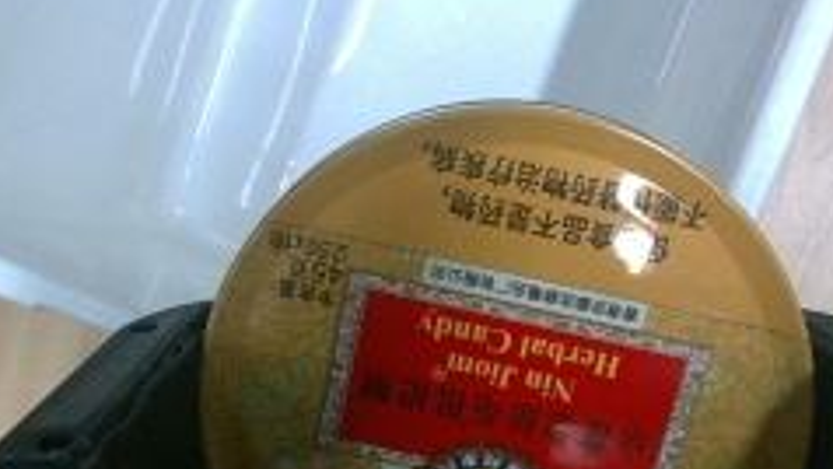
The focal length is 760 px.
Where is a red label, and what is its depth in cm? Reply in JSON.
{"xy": [467, 376], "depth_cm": 8.4}
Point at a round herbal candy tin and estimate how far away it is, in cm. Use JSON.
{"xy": [509, 355], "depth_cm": 8.3}
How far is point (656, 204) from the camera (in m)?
0.080
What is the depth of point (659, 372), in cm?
8.4
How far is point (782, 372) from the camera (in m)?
0.085
